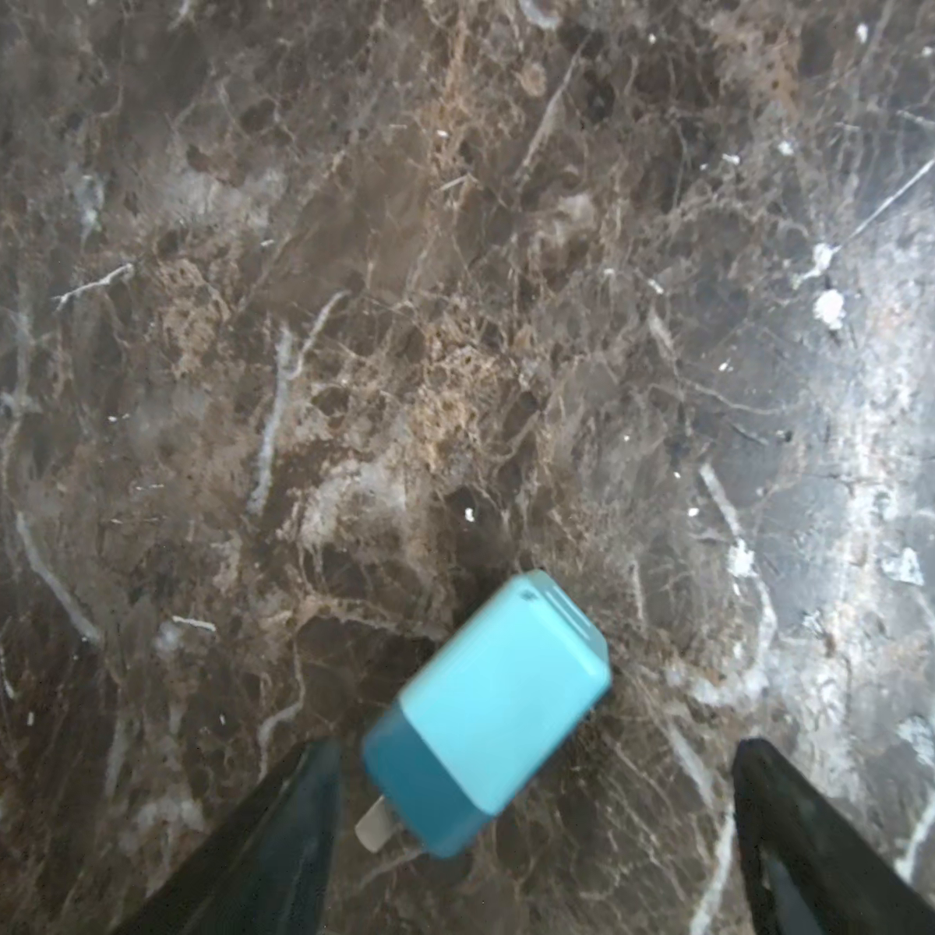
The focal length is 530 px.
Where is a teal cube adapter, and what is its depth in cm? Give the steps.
Pixel: (485, 712)
Opposite edges: (416, 674), (531, 776)
Apparent size = √((531 - 416)² + (776 - 674)²) = 154 px
Physical size ≈ 2.7 cm
Distance = focal length · physical size / apparent size = 530 · 2.7 / 154 = 9.3 cm
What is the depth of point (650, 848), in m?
0.132
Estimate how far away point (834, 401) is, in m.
0.133
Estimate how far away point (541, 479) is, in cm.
13.7
